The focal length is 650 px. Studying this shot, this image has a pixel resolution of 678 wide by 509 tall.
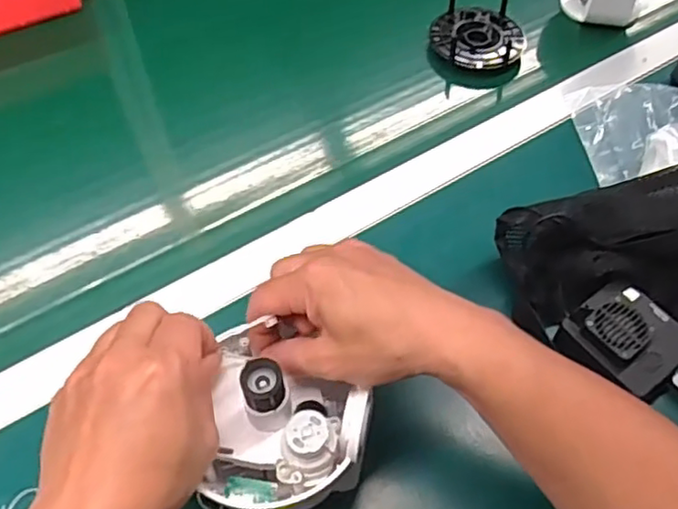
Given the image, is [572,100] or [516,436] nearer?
[516,436]

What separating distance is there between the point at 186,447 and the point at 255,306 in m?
0.089

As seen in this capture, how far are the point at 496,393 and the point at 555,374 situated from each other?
34mm

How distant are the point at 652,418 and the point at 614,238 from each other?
0.160 metres

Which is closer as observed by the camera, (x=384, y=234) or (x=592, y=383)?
(x=592, y=383)

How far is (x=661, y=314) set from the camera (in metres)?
0.461

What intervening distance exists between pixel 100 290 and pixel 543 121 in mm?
429

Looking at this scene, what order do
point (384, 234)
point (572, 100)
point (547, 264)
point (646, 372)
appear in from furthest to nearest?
point (572, 100), point (384, 234), point (547, 264), point (646, 372)

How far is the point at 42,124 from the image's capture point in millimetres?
848

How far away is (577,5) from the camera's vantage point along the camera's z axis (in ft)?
2.290

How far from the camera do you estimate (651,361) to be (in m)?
0.441

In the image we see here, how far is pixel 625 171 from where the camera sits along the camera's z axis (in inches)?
22.05

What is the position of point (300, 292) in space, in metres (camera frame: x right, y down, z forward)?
(-0.021, 0.021, 0.369)

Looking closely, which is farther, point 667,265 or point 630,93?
point 630,93

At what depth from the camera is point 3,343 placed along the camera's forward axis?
1.751ft

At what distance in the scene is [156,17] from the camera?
2.779 ft

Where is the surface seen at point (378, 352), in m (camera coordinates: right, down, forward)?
(0.022, 0.053, 0.351)

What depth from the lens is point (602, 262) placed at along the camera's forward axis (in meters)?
0.468

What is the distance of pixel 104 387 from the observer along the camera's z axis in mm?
330

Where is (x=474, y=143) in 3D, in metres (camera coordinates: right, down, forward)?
(0.131, -0.107, 0.614)

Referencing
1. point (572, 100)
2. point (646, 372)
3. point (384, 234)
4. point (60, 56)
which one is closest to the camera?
point (646, 372)

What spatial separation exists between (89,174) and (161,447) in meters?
0.686

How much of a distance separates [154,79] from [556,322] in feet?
2.080
